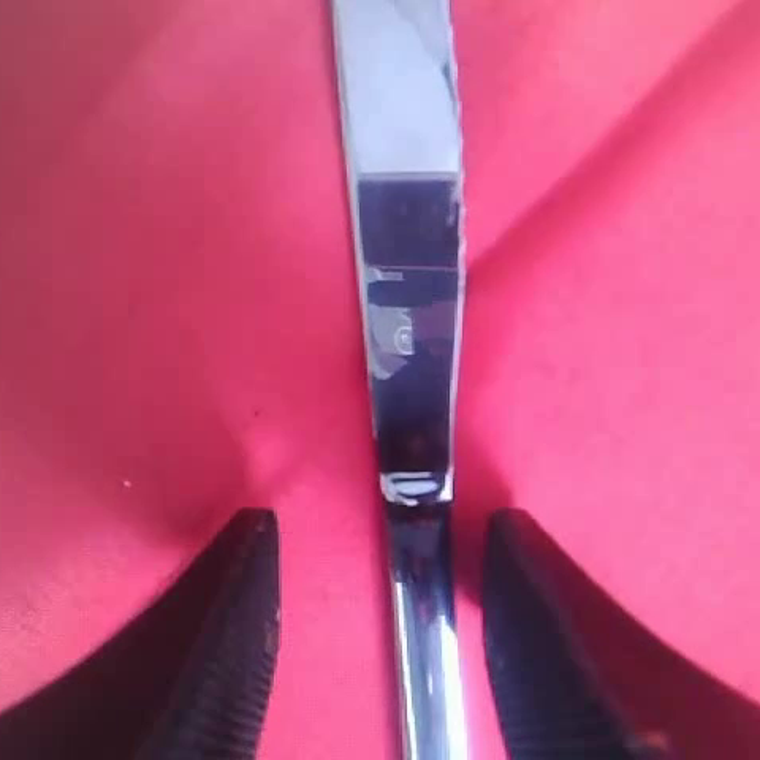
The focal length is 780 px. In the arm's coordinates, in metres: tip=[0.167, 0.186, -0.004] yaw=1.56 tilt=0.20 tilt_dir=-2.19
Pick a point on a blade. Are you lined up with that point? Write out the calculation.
Blade: at (393, 43)
Spot straight below the gripper: (375, 556)
Error right in the picture ≈ 0.000 m
Error up in the picture ≈ 0.074 m
Picture right, in the arm's axes = (cos(yaw), sin(yaw)) = (cos(1.56), sin(1.56)) = (0.011, 1.000)
Picture up, in the arm's axes = (-sin(yaw), cos(yaw)) = (-1.000, 0.011)
Move = error right × picture right + error up × picture up = 0.000 × (0.011, 1.000) + 0.074 × (-1.000, 0.011) = (-0.074, 0.001) m
New position = tip + move = (0.167, 0.186) + (-0.074, 0.001) = (0.093, 0.187) m
Length of the move = √((-0.074)² + 0.001²) = 0.074 m
Lined up (within 0.02 m)? 0.074 ≥ 0.02, so no
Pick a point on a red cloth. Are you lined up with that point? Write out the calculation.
Red cloth: at (119, 360)
Spot straight below the gripper: (375, 556)
Error right in the picture ≈ -0.040 m
Error up in the picture ≈ 0.029 m
Picture right, in the arm's axes = (cos(yaw), sin(yaw)) = (cos(1.56), sin(1.56)) = (0.011, 1.000)
Picture up, in the arm's axes = (-sin(yaw), cos(yaw)) = (-1.000, 0.011)
Move = error right × picture right + error up × picture up = -0.040 × (0.011, 1.000) + 0.029 × (-1.000, 0.011) = (-0.029, -0.040) m
New position = tip + move = (0.167, 0.186) + (-0.029, -0.040) = (0.138, 0.146) m
Length of the move = √((-0.029)² + (-0.040)²) = 0.049 m
Lined up (within 0.02 m)? 0.049 ≥ 0.02, so no
